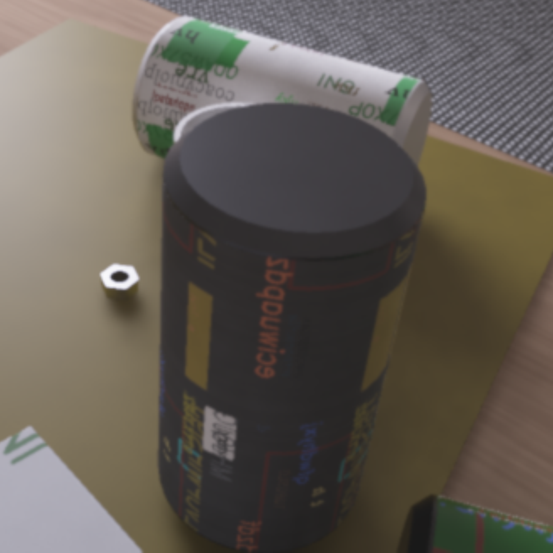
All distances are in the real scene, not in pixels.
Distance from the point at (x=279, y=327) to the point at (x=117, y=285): 155 millimeters
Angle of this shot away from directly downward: 50°
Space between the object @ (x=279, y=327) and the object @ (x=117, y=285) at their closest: 63 millimeters
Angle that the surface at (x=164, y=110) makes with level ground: 77°
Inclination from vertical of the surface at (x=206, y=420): 0°
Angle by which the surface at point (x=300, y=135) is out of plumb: 90°
